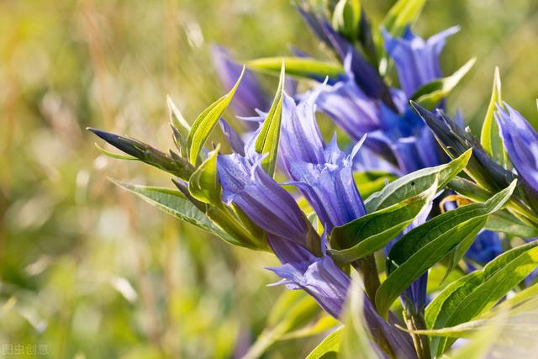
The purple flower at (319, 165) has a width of 0.9 inches.
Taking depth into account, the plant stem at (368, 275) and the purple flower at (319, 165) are 1.4 inches apart.
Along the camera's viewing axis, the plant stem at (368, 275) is 12.0 inches out.
